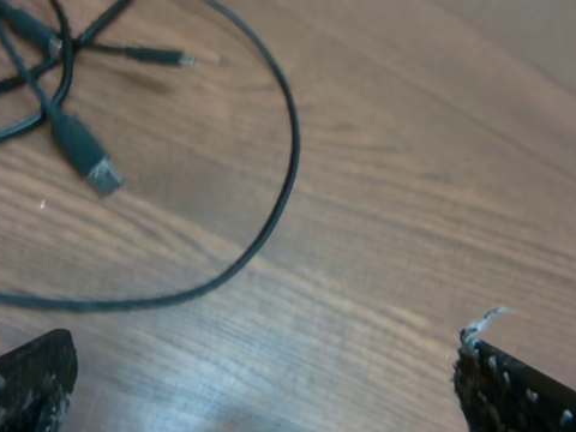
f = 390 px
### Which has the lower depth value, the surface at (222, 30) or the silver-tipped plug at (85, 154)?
silver-tipped plug at (85, 154)

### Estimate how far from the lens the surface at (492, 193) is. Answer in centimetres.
30.6

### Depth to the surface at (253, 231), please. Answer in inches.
7.9

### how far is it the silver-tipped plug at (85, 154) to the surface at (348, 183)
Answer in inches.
5.9

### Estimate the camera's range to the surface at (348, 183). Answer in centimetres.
24.6

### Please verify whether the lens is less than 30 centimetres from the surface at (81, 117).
yep

